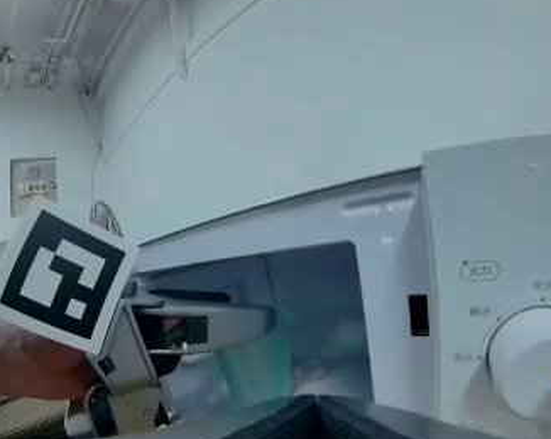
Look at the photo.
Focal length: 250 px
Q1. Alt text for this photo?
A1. A wrist-camera view of a white microwave with a black-and-white square marker at the left.

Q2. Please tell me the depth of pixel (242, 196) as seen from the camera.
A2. about 113.2 cm

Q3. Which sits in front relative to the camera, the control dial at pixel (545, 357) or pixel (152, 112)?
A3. the control dial at pixel (545, 357)

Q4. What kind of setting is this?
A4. Indoor room with white walls

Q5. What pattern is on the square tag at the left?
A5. A black-and-white marker pattern

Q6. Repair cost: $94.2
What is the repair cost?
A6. The repair cost is $94.2.

